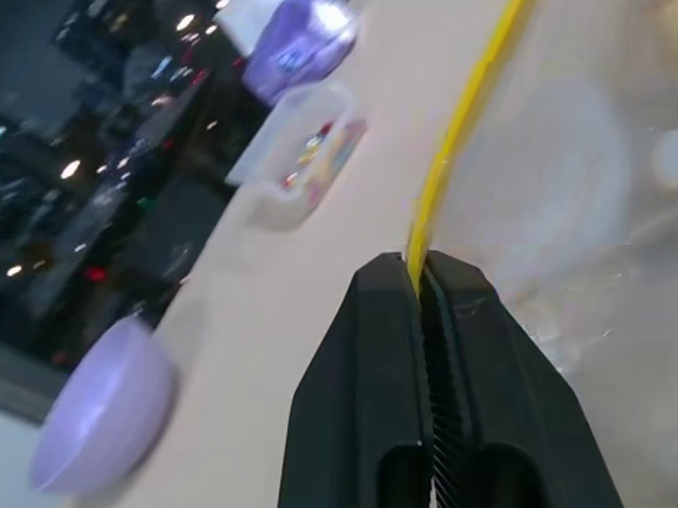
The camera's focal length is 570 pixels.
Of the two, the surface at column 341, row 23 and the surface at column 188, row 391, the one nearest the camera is the surface at column 188, row 391.
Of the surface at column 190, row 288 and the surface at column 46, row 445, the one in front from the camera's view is the surface at column 46, row 445.
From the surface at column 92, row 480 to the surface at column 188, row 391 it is 80 millimeters.
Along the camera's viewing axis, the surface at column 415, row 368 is 67 millimeters out.
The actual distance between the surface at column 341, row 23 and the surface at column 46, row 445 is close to 431 millimeters.
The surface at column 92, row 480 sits 382 millimeters from the camera.
